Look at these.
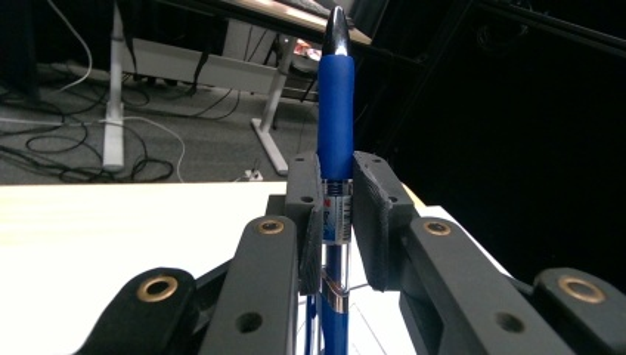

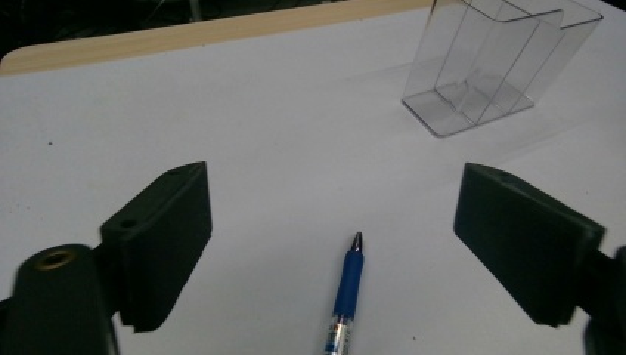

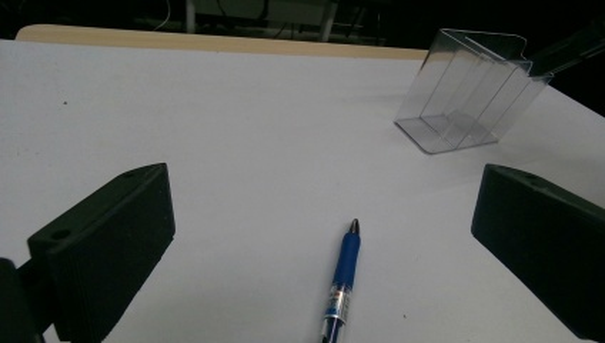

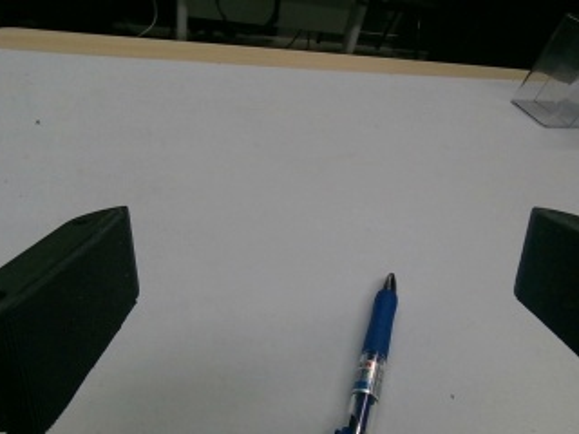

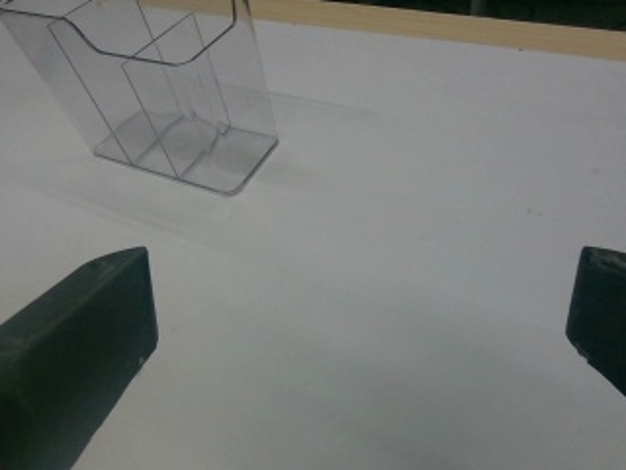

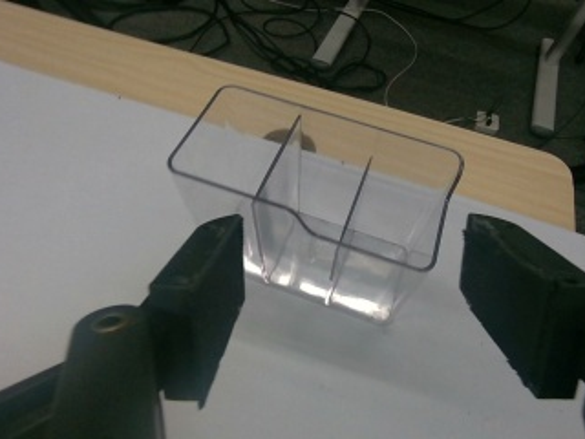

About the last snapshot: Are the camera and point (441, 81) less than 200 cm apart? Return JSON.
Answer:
{"result": true}
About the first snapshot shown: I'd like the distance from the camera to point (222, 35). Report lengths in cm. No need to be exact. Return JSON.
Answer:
{"result_cm": 175}
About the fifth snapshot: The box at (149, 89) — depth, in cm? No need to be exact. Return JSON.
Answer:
{"result_cm": 22}
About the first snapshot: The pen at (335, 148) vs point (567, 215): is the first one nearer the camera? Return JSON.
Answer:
{"result": true}
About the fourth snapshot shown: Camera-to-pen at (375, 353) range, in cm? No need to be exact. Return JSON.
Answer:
{"result_cm": 18}
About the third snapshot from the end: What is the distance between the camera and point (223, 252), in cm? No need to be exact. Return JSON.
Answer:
{"result_cm": 21}
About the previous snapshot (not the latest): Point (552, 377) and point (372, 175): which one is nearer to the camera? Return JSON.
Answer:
{"result": "point (552, 377)"}
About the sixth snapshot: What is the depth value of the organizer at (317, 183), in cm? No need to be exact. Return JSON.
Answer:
{"result_cm": 25}
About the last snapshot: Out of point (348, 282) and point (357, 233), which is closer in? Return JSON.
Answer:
{"result": "point (348, 282)"}
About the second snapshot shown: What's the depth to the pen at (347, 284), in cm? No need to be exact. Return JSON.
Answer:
{"result_cm": 18}
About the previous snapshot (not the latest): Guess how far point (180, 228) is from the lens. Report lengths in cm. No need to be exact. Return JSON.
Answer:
{"result_cm": 25}
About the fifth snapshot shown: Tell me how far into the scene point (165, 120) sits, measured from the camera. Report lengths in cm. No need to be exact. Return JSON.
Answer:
{"result_cm": 24}
